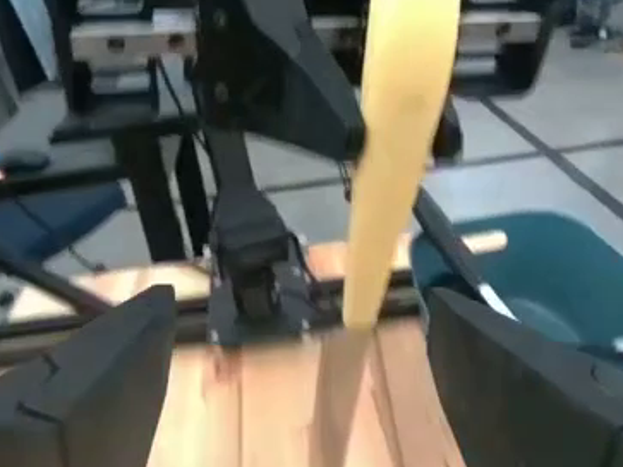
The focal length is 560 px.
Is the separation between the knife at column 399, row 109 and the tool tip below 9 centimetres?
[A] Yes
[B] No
A
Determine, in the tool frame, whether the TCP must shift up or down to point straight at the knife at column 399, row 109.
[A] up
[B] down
A
